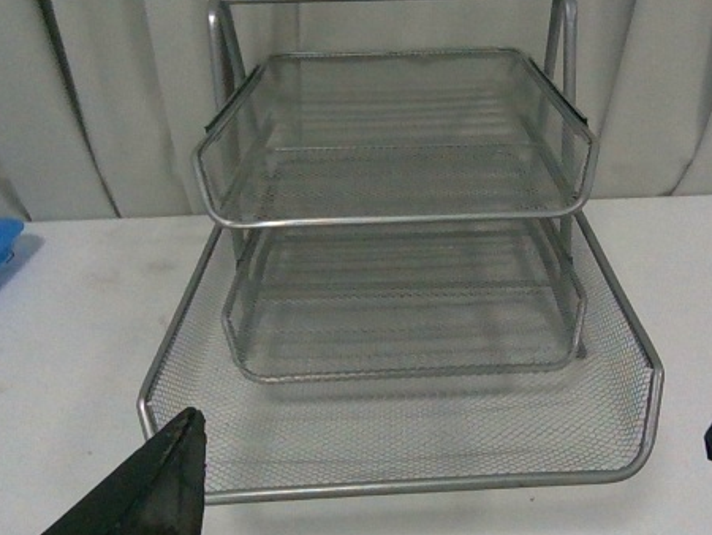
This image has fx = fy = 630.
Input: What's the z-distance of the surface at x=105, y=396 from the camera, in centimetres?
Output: 50.7cm
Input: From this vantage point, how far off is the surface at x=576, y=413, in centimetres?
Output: 33.0cm
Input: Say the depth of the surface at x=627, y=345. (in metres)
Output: 0.334m
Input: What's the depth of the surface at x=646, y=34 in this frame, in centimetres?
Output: 63.7cm
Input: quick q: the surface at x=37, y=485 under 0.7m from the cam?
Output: yes
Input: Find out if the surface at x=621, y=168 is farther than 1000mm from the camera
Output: no
